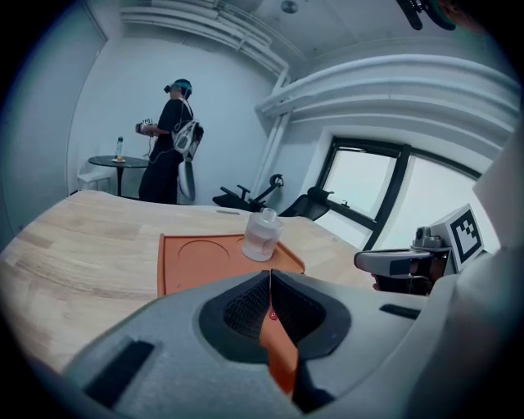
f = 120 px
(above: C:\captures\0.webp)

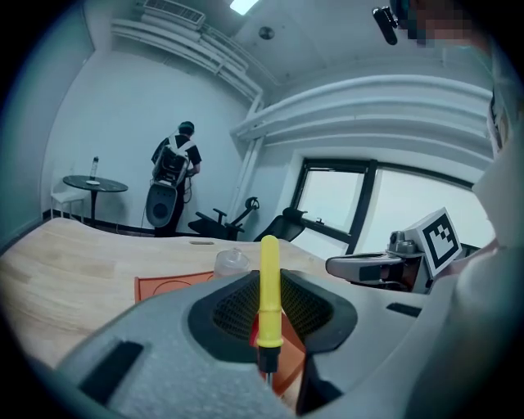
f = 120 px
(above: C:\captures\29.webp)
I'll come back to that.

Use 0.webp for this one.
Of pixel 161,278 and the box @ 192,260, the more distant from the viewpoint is the box @ 192,260.
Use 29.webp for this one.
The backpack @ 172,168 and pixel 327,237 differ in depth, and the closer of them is the backpack @ 172,168.
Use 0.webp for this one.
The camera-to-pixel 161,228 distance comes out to 11.2 inches.
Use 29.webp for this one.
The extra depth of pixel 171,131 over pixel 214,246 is 31.3 inches.
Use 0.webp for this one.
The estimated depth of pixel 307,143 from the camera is 58.0 inches.
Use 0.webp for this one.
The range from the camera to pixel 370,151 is 41.9 inches.
